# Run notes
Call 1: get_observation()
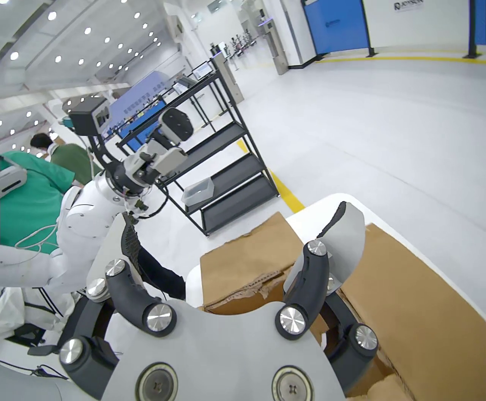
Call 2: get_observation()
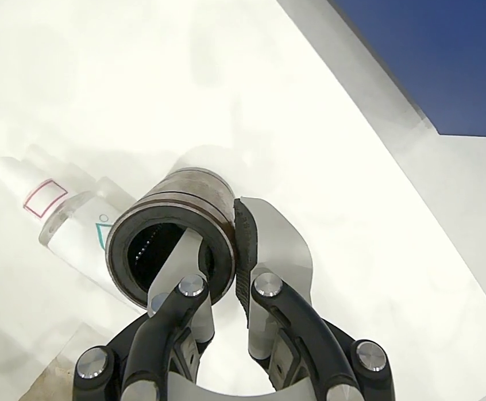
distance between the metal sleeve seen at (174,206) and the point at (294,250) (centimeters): 5
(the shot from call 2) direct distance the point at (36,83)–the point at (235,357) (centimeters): 22
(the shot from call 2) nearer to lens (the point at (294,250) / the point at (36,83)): point at (294,250)
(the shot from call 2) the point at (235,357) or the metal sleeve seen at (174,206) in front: metal sleeve seen at (174,206)
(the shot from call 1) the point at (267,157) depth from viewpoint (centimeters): 215
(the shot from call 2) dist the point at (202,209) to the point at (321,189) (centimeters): 9
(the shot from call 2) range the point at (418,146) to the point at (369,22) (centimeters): 42
